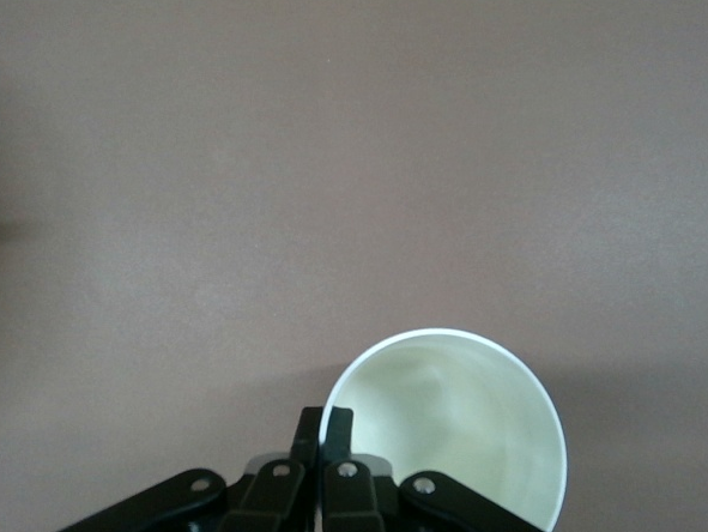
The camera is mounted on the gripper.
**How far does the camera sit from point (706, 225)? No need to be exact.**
About 24 centimeters.

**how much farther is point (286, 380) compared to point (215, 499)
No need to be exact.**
About 13 centimeters.

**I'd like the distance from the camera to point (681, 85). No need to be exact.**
About 25 centimeters.

